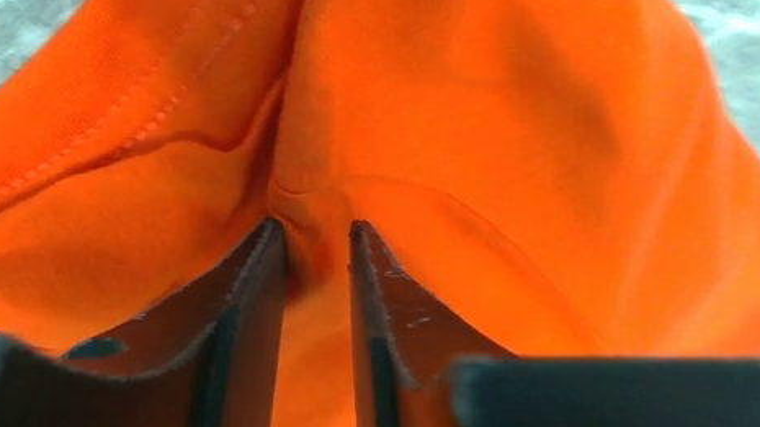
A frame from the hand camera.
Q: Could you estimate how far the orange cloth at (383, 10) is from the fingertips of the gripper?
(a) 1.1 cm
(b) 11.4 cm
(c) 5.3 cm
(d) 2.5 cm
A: (c) 5.3 cm
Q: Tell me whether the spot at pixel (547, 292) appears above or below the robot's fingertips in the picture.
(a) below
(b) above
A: (a) below
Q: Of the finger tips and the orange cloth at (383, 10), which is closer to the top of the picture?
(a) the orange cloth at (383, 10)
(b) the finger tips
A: (a) the orange cloth at (383, 10)
